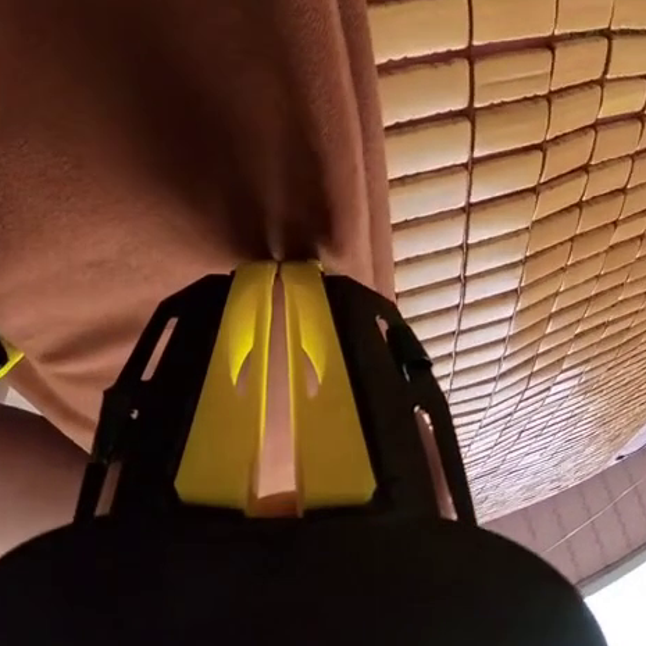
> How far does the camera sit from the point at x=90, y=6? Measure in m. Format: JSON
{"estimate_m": 0.073}
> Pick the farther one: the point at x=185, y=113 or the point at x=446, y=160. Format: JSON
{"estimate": "point at x=446, y=160"}
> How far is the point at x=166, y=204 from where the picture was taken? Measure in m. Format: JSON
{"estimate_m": 0.130}
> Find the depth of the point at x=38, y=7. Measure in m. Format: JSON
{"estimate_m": 0.067}
